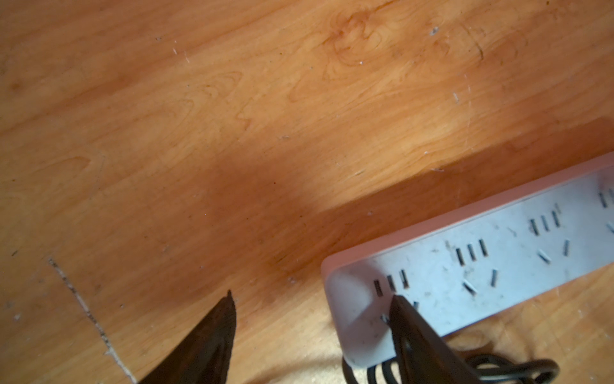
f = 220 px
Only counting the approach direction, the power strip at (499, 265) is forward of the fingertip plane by 1.2 cm.
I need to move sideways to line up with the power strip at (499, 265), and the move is 8.9 cm right.
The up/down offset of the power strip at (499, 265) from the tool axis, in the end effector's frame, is 1.1 cm up.
